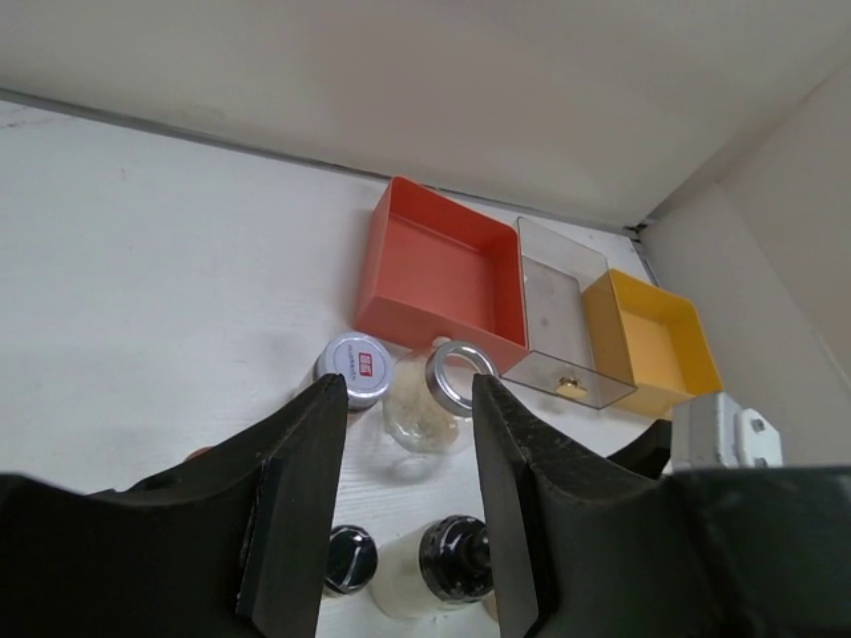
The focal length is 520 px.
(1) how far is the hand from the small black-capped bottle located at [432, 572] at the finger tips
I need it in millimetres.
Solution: Approx. 250 mm.
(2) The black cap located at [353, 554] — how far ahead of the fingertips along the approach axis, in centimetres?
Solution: Approx. 1.2 cm.
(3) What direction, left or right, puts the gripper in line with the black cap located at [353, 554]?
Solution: Left.
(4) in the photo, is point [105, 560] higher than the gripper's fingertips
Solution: No.
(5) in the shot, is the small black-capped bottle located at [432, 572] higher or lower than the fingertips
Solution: Lower.
